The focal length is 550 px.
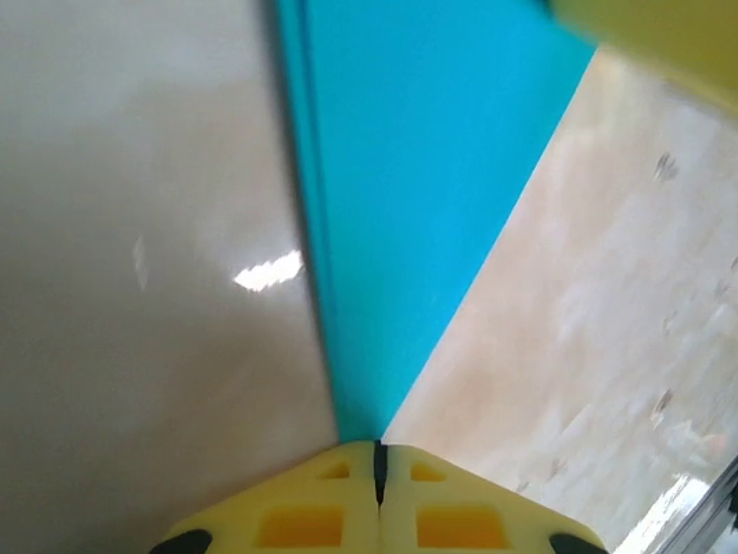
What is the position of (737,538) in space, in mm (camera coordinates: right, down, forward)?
(248, 176, 360)

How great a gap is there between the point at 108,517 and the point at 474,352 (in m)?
0.07

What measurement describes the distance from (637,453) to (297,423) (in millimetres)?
151

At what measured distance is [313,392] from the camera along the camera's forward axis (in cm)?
8.2

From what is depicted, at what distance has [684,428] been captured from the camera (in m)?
0.21

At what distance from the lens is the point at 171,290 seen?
6.3cm

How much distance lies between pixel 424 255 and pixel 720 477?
11.24 inches

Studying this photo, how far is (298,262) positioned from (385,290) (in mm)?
16

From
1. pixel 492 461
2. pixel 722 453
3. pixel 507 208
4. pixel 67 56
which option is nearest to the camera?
pixel 67 56

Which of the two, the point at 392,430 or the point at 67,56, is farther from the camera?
the point at 392,430

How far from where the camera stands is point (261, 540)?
0.222 feet

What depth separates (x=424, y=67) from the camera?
0.07 metres

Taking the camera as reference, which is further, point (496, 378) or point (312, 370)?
point (496, 378)

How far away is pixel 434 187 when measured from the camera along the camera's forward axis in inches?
3.18

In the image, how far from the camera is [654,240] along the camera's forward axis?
0.451 ft

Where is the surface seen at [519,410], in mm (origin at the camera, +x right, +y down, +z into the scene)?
(34, 30, 123)

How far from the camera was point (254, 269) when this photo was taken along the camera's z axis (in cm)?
6.9

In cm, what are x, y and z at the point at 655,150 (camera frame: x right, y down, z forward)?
(6.5, -2.9, 12.3)

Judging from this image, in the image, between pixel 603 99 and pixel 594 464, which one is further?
pixel 594 464

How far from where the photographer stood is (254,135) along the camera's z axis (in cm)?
6.3

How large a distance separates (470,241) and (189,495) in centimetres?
5.7

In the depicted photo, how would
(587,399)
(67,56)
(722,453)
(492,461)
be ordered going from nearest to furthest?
(67,56) → (492,461) → (587,399) → (722,453)

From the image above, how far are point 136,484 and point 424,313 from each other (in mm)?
48
